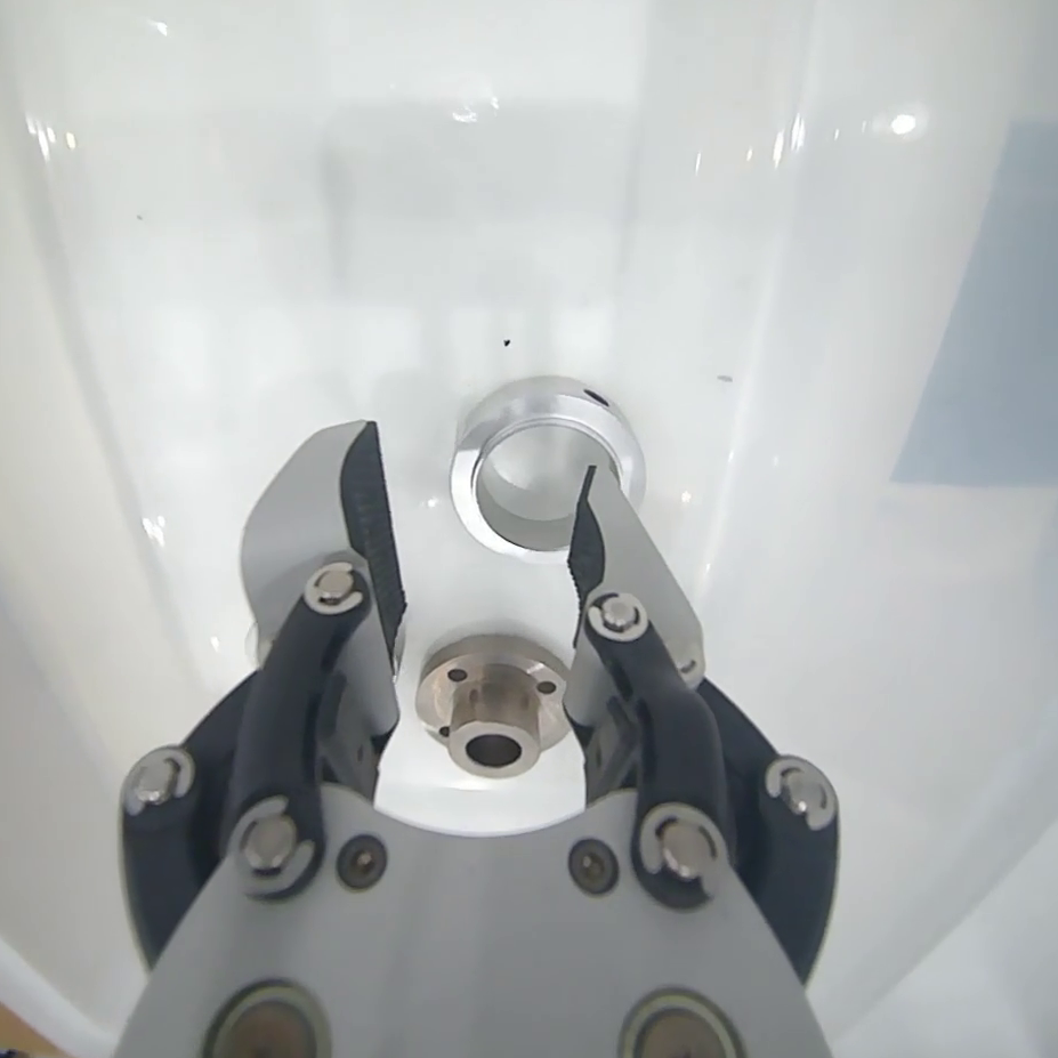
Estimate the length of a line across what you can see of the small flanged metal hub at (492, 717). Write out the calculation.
True size ≈ 4.8 cm
Endpoints: (485, 634), (498, 778)
Size in the image = √((498 − 485)² + (778 − 634)²) = 145 px
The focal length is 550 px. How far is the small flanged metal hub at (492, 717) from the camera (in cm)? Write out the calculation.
Distance = focal length × true size ÷ size in the image = 550 × 4.8 ÷ 145 = 18.2 cm
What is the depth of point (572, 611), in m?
0.176
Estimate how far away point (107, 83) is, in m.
0.113
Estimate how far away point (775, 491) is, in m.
0.152
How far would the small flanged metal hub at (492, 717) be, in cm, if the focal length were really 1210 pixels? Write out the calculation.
Distance = focal length × true size ÷ size in the image = 1210 × 4.8 ÷ 145 = 40.1 cm
